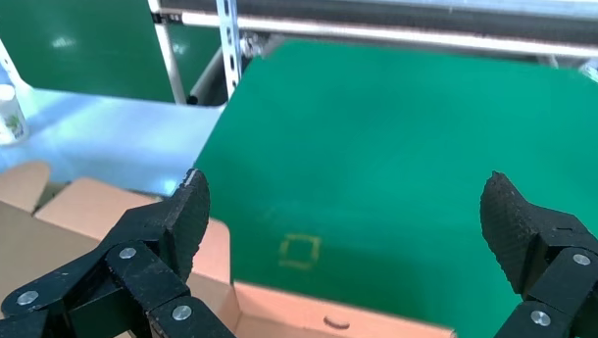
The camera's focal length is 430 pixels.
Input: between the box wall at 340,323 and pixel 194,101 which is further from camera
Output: pixel 194,101
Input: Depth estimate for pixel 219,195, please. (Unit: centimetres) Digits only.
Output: 48.3
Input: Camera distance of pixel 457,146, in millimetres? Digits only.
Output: 529
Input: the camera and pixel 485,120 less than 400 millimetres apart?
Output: No.
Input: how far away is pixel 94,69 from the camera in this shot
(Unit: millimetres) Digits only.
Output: 2201
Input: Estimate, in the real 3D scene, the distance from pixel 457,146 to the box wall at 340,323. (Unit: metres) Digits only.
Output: 0.288
